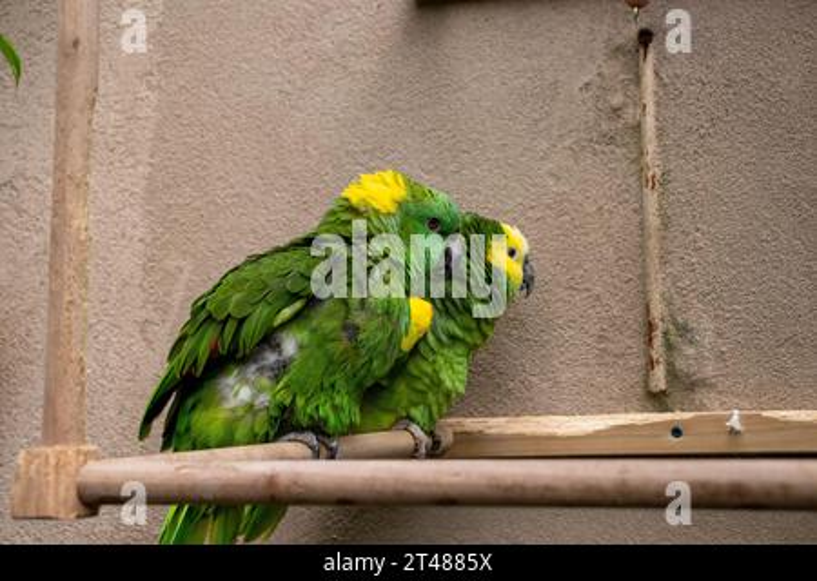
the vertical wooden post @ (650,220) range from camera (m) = 1.167
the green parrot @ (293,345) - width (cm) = 13.4
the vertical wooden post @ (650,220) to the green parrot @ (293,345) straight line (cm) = 29.5
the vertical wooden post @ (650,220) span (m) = 0.276
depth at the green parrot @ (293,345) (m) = 1.102
